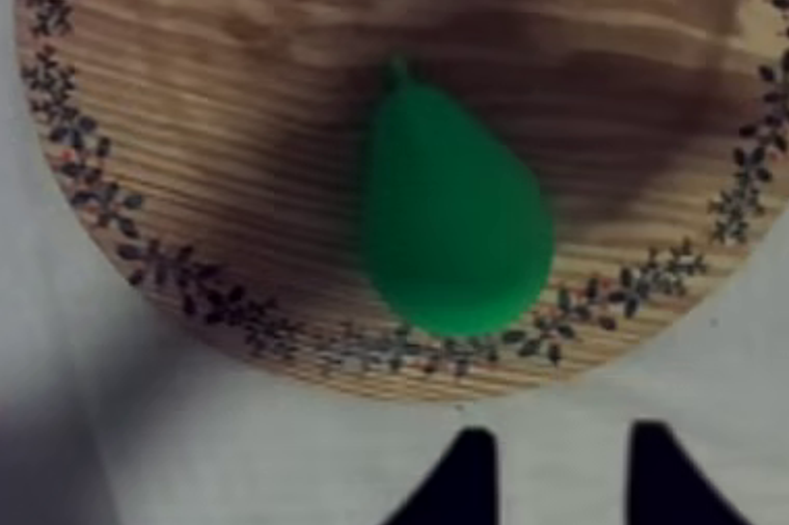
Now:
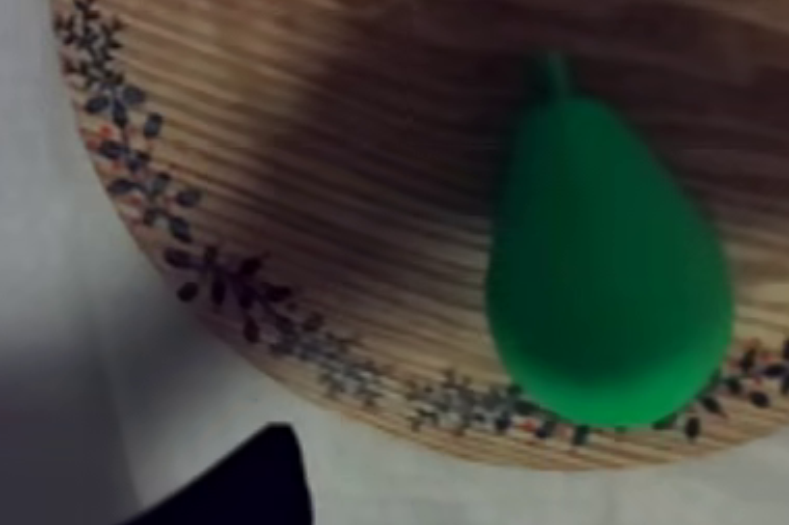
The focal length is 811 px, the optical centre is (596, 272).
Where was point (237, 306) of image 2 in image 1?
[176, 285]
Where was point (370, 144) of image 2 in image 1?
[270, 145]
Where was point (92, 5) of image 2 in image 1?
[51, 56]
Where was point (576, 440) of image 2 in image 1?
[458, 372]
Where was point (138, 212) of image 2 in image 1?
[95, 218]
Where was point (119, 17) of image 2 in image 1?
[72, 64]
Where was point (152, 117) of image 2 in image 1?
[102, 140]
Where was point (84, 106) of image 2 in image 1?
[48, 136]
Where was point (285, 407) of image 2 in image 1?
[223, 373]
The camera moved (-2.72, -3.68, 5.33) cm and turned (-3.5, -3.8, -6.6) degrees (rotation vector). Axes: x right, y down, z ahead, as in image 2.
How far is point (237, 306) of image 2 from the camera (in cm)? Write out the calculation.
In image 1: (176, 285)
Lens distortion: too large to triangulate
Depth by eye: about 21.2 cm
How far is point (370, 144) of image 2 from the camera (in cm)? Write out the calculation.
In image 1: (270, 145)
Lens distortion: too large to triangulate
Depth by eye: about 20.7 cm
